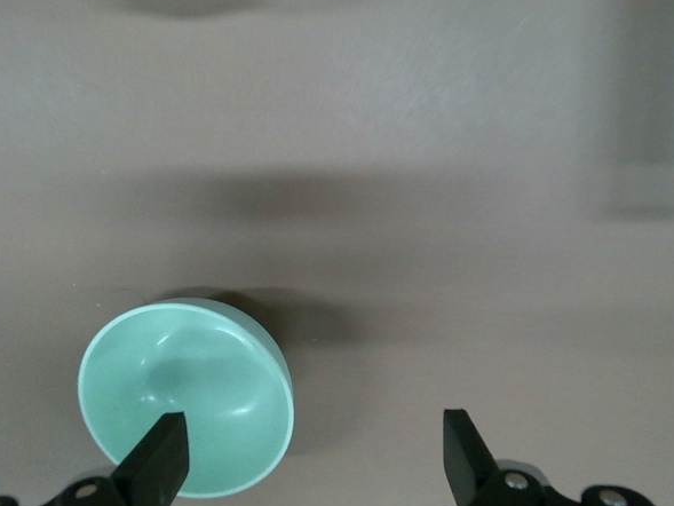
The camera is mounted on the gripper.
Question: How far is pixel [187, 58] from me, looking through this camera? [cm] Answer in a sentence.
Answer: The distance from the camera to pixel [187, 58] is 26.9 centimetres.

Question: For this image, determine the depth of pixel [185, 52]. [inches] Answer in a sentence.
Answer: The range from the camera to pixel [185, 52] is 10.6 inches.

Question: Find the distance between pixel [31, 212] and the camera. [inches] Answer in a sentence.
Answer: The distance between the lens and pixel [31, 212] is 11.9 inches.

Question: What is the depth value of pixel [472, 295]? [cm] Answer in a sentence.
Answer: Measured from the camera, pixel [472, 295] is 28.9 centimetres away.

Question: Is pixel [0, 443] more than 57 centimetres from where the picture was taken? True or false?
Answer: false

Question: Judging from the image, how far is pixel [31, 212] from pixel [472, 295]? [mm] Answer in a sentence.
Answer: The Euclidean distance from pixel [31, 212] to pixel [472, 295] measures 302 millimetres.

